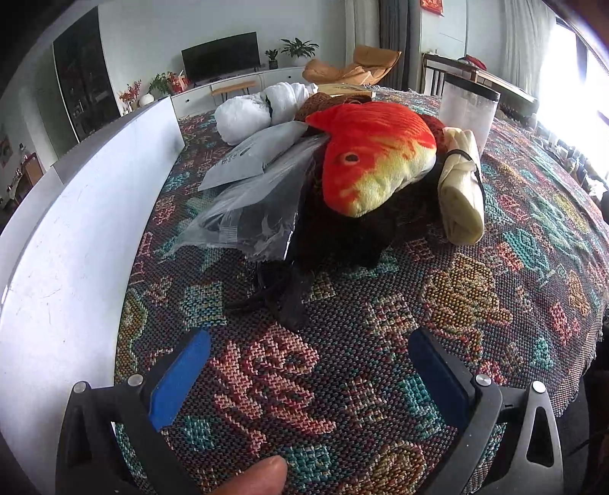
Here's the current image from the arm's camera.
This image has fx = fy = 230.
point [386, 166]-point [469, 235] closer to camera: point [386, 166]
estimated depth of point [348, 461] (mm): 84
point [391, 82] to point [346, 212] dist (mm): 2836
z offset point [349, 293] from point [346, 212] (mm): 27
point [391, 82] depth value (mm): 1938
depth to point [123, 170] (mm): 158
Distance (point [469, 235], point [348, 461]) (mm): 171
